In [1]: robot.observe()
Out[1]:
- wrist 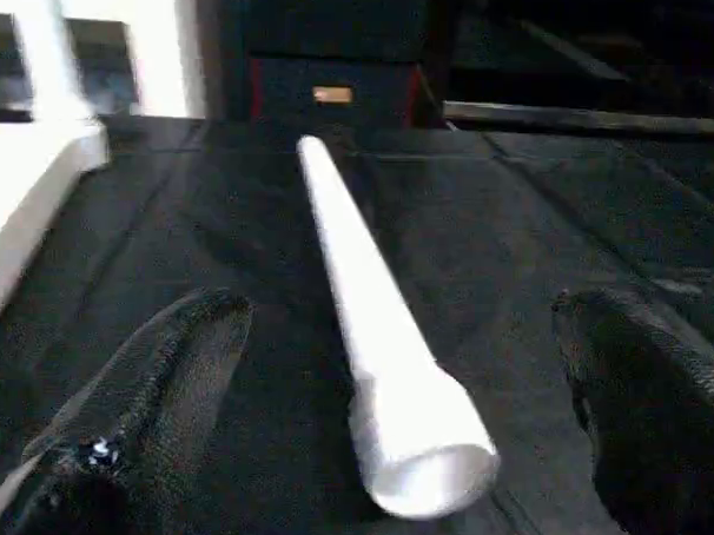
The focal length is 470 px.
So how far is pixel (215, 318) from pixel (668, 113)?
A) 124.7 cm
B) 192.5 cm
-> A
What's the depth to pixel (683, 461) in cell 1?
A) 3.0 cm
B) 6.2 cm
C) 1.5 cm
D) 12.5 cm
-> B
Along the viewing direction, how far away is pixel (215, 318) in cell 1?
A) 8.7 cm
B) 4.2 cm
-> A
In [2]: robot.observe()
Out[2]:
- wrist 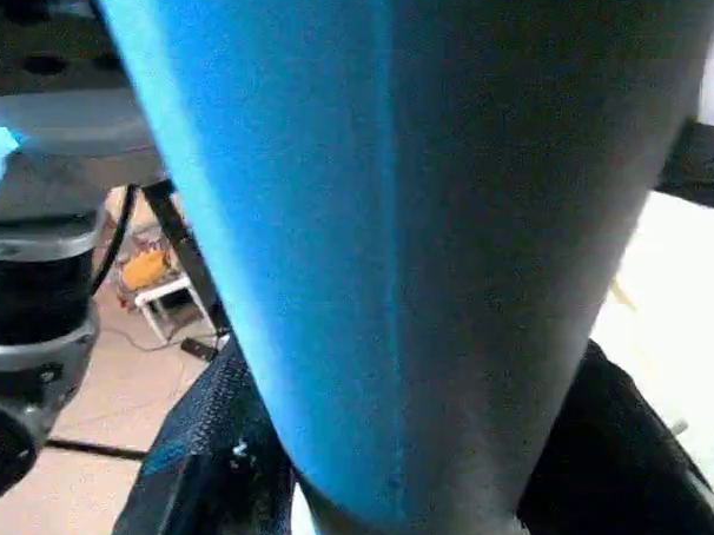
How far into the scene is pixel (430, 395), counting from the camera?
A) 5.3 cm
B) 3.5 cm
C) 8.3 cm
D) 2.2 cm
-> A
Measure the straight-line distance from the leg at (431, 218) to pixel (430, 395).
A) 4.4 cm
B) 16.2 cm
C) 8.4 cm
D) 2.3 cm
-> D
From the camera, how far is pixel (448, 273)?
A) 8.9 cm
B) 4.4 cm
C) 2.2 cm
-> B
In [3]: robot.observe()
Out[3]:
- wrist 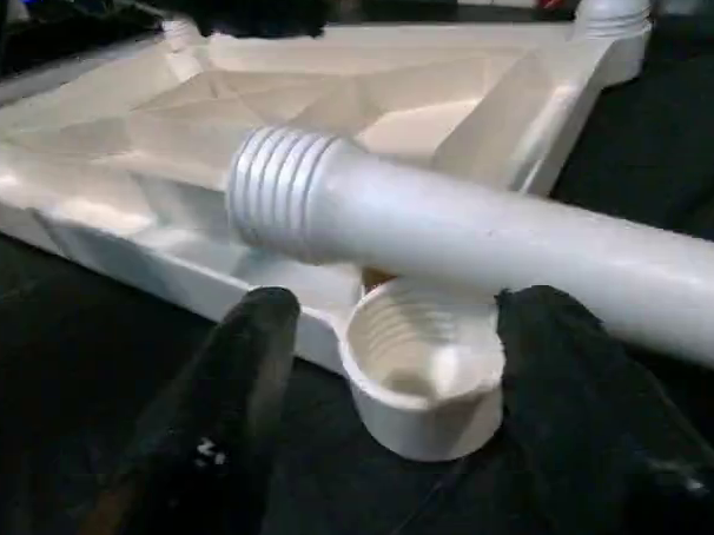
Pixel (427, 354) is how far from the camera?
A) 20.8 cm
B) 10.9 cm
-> A
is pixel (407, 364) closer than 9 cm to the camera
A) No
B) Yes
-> A
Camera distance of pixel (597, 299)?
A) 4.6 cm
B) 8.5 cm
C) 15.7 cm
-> C
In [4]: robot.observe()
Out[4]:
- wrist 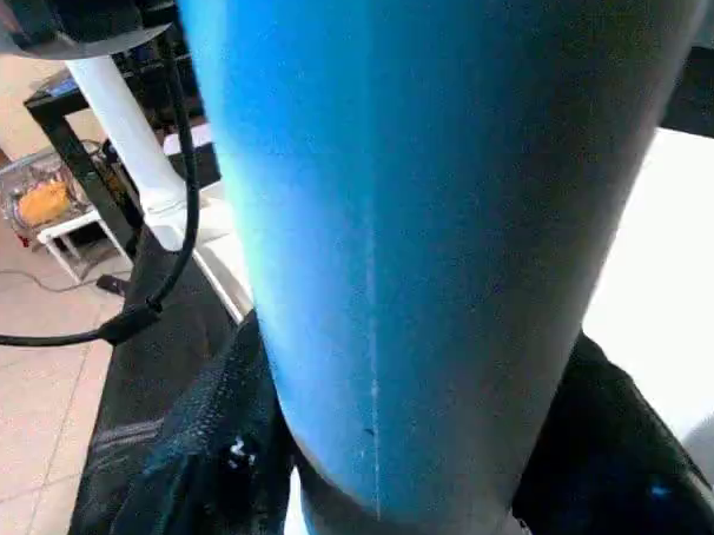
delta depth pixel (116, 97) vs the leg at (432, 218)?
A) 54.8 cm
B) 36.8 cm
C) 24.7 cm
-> B
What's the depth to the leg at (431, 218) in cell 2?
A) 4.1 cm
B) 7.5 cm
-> A
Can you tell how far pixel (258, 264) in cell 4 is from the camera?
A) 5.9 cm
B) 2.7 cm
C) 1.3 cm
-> A
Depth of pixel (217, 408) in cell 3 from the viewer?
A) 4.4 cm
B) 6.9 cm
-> B
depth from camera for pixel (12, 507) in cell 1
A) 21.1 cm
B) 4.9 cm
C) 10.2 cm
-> B
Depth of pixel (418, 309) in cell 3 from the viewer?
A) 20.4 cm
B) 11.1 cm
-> A
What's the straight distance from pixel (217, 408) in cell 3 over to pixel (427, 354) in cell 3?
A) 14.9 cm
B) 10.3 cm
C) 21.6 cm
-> A
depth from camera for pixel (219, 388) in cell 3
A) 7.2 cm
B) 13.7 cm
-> A
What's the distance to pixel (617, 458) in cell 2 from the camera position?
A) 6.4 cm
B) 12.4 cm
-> A
